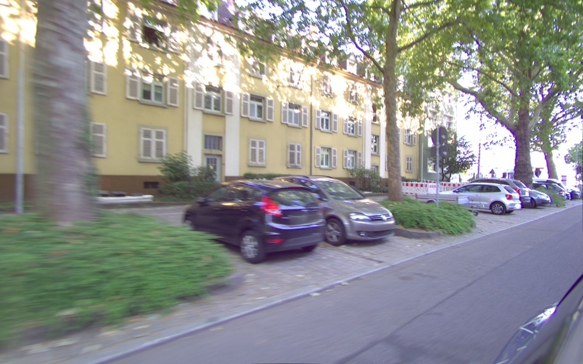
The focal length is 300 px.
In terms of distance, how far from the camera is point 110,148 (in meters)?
14.8

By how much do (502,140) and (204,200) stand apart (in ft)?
116

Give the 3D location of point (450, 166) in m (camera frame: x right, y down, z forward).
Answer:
(17.44, -1.29, 32.20)

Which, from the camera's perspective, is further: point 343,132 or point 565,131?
point 565,131

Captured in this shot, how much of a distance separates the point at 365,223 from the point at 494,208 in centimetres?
1128

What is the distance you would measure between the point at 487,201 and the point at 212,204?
1406cm

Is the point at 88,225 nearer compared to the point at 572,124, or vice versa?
the point at 88,225

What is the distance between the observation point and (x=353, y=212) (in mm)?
7008

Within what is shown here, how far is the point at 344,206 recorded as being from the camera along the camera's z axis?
23.2 ft

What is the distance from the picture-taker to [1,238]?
11.9ft

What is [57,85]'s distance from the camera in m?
4.06

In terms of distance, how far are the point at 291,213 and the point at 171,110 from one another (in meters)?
13.8

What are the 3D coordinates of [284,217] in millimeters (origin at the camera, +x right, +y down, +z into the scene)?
(-49, 669, 5308)

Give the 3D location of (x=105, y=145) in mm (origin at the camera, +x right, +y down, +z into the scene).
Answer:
(-8873, -1541, 14679)

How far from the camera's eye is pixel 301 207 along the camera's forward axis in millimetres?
5455

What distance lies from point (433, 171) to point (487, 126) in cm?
717

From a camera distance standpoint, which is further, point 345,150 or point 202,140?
point 345,150

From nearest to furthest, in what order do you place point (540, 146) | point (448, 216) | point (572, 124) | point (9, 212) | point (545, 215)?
point (9, 212) < point (448, 216) < point (545, 215) < point (540, 146) < point (572, 124)

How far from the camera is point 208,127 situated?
18.0 meters

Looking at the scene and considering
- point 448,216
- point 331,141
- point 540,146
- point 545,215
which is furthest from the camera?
point 540,146

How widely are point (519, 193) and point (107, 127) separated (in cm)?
2004

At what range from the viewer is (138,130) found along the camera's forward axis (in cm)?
1566

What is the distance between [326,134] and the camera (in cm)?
2473
